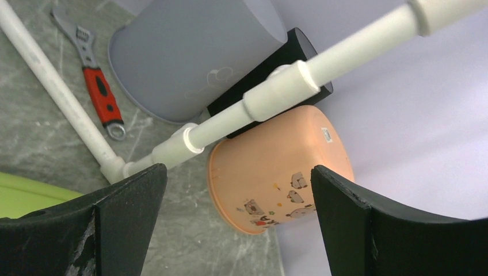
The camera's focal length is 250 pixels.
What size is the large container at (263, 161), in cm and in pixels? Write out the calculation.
Actual size ≈ 30.2 cm
Edges: (213, 201), (341, 143)
Size in the image = √((341 − 213)² + (201 − 143)²) = 141 px
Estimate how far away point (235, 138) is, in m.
0.566
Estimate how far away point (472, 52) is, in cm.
55.0
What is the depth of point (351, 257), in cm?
9.2
